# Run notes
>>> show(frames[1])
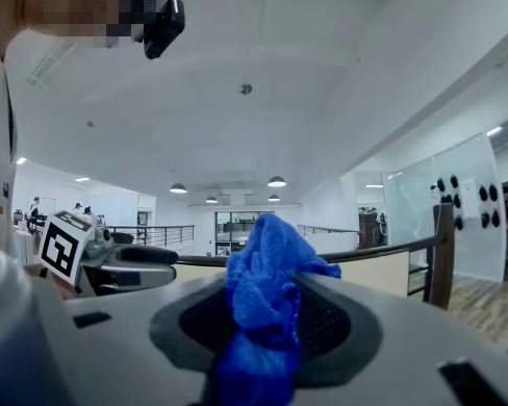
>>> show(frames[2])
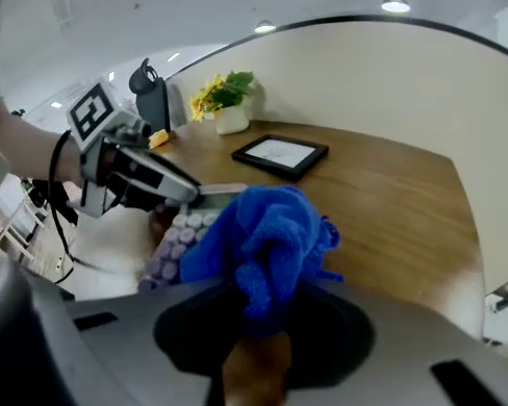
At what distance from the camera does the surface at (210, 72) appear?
0.51 meters
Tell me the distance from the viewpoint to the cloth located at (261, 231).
0.08 meters
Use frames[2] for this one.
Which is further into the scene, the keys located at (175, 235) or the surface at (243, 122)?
the surface at (243, 122)
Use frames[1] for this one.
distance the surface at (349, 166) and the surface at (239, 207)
4.89 meters
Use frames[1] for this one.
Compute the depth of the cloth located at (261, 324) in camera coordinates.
0.08 meters
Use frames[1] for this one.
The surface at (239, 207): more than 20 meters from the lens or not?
no
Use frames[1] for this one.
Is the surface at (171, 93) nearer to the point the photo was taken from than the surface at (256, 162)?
yes
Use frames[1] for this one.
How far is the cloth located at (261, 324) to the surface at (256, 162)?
4.76 meters
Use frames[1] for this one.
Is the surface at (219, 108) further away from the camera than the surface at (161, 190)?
no
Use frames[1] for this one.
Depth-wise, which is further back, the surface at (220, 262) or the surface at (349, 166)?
the surface at (349, 166)
